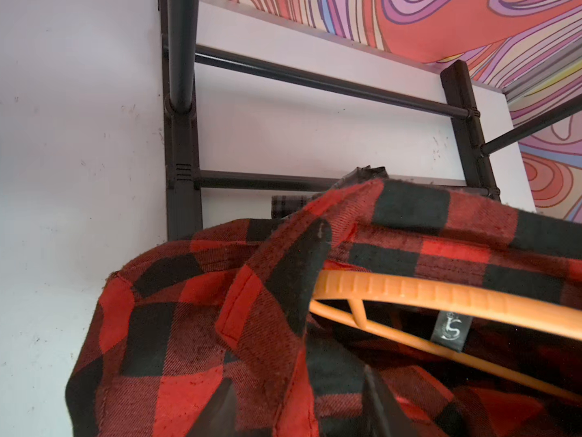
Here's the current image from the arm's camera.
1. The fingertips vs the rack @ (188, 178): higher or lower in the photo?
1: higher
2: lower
2: lower
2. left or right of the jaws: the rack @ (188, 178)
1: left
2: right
1: left
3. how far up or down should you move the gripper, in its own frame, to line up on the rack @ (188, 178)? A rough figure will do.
up 0.01 m
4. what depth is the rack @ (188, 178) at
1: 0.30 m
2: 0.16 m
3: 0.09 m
1: 0.30 m
